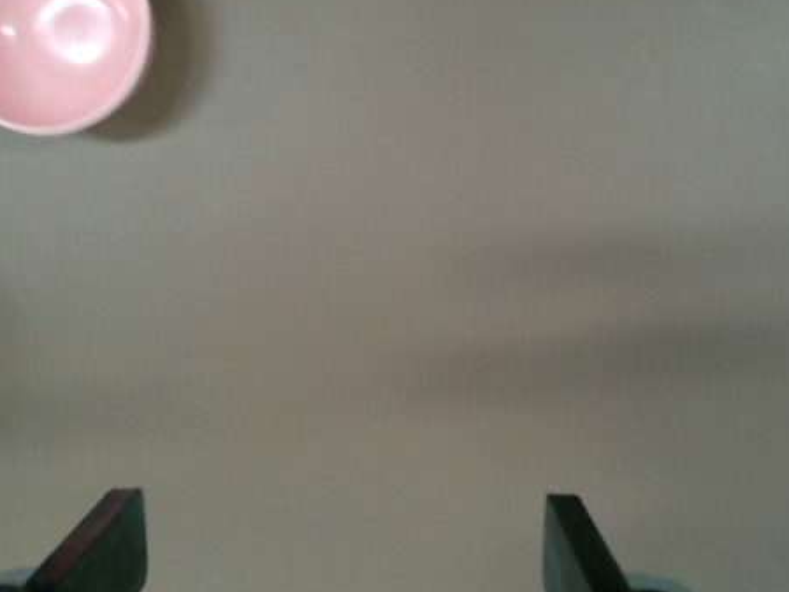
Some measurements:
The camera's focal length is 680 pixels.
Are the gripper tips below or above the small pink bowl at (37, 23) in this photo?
below

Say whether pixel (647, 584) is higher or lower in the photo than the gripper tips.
lower

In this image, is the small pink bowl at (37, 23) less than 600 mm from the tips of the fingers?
yes

